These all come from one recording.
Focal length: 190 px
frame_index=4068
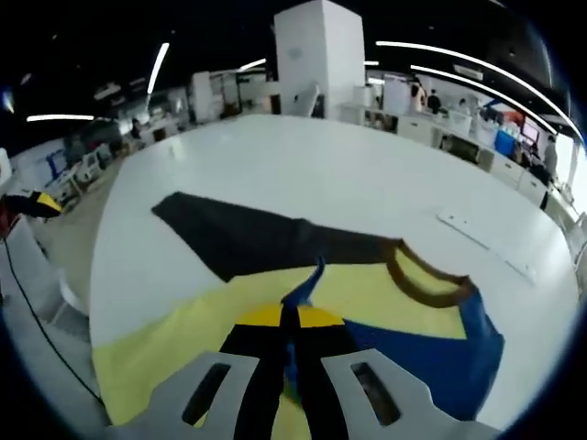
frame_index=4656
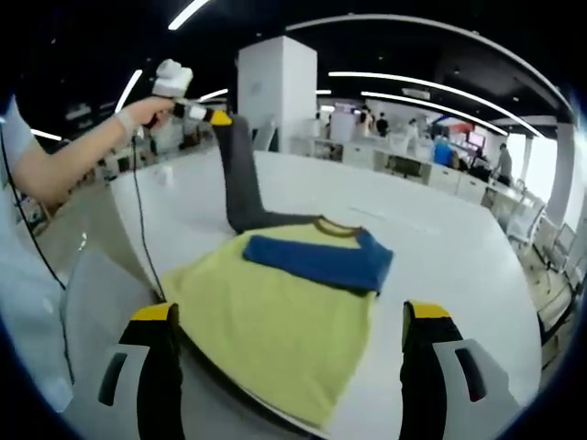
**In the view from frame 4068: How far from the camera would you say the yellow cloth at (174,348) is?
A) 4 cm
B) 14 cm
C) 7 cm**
B

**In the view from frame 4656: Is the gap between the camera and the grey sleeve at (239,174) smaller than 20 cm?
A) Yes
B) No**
B

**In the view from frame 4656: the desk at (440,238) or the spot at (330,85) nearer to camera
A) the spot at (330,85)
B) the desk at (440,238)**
B

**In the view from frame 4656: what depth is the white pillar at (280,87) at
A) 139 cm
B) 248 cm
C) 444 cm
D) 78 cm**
B

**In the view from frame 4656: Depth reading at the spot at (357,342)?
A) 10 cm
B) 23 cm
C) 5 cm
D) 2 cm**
B

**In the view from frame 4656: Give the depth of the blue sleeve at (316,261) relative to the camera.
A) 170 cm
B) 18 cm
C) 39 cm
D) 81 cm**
C

